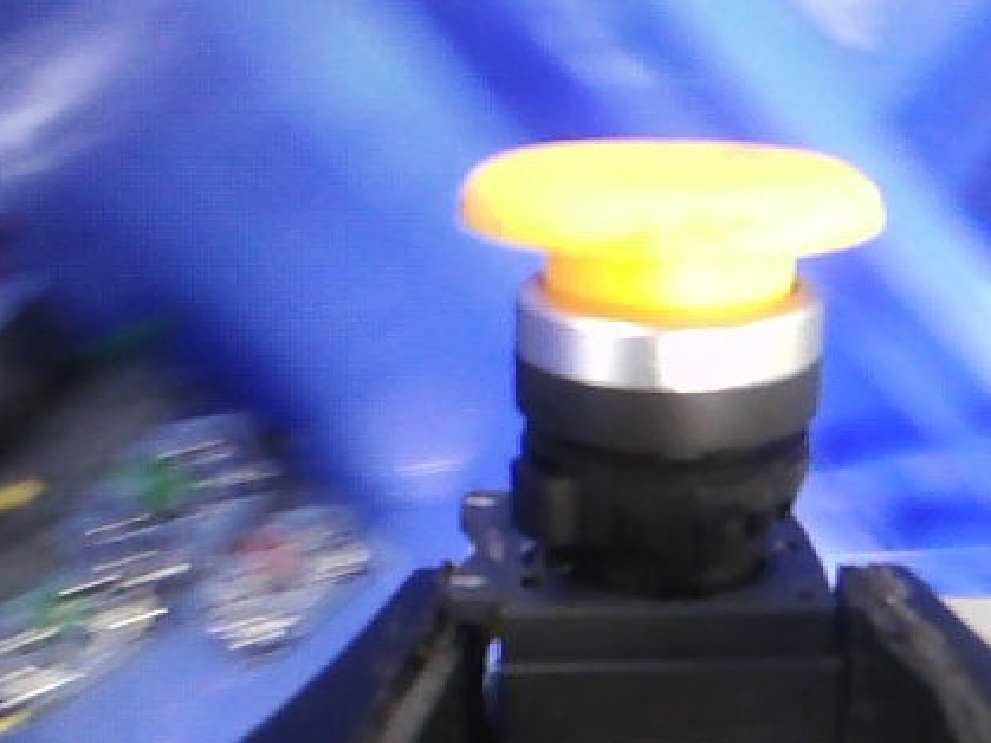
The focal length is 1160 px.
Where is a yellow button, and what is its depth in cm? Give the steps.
Pixel: (653, 228)
Endpoints: (469, 229), (881, 229)
Size in pixels = 881 − 469 = 412 px
Actual size ≈ 3.5 cm
Distance from the camera = focal length × actual size / size in pixels = 1160 × 3.5 / 412 = 9.9 cm
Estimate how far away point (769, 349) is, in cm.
9.8
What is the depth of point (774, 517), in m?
0.109
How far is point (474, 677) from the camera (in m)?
0.106
